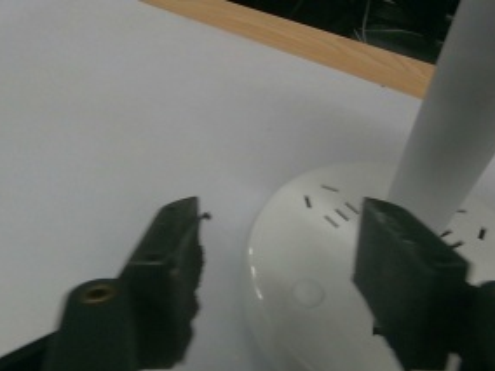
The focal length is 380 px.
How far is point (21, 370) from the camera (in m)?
0.062
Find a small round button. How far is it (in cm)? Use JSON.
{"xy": [305, 291], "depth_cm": 14.0}
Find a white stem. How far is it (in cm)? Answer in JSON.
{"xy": [474, 96], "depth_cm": 8.7}
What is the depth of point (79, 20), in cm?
35.8
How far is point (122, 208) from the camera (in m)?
0.205
